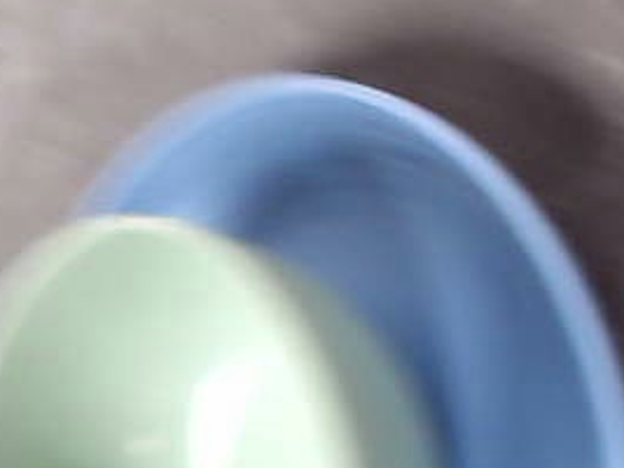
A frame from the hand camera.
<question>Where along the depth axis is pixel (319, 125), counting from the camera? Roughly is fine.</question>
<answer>About 25 cm.</answer>
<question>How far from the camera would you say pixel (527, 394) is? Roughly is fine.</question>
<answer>The depth is 23 cm.</answer>
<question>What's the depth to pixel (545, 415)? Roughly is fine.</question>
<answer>It's 22 cm away.</answer>
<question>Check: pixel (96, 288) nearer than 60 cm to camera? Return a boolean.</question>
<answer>true</answer>
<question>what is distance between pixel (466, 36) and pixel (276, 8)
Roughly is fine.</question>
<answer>Roughly 6 cm in a straight line.</answer>
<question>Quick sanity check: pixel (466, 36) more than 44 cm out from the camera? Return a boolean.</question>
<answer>false</answer>
